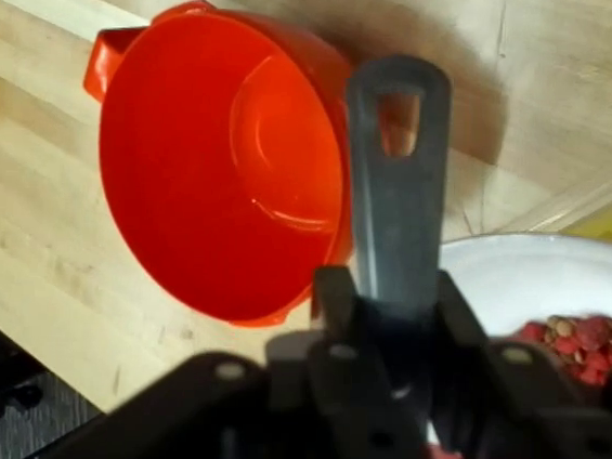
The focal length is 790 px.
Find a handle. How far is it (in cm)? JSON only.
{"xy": [398, 181], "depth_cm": 14.3}
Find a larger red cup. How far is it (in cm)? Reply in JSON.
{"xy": [215, 83], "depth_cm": 40.2}
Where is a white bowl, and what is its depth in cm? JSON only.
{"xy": [528, 276], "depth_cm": 22.9}
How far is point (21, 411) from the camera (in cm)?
212.2
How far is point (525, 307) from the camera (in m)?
0.252
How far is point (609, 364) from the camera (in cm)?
24.5
